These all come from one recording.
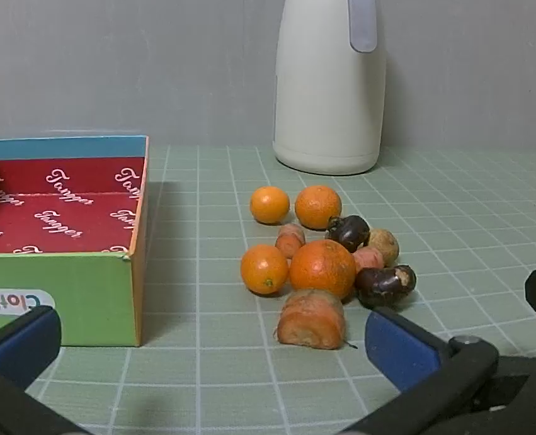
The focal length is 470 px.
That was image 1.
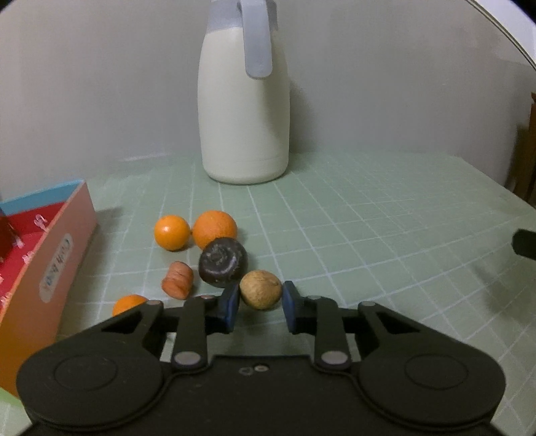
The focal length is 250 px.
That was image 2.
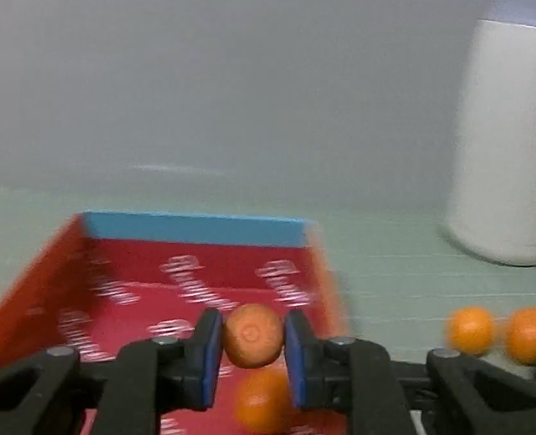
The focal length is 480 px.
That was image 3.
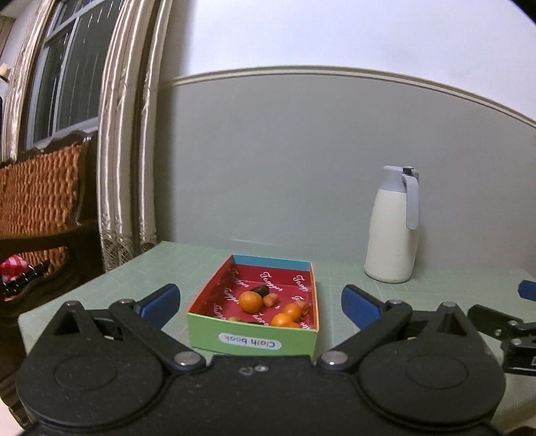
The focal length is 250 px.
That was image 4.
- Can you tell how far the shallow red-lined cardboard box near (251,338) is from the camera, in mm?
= 283
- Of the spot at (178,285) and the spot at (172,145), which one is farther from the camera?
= spot at (172,145)
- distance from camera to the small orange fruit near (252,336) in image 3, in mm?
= 133
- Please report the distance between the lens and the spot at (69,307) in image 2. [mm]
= 153
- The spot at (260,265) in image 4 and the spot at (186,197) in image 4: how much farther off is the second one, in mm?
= 260
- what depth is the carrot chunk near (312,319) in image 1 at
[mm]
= 238
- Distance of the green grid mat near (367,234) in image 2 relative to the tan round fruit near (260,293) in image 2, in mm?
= 150
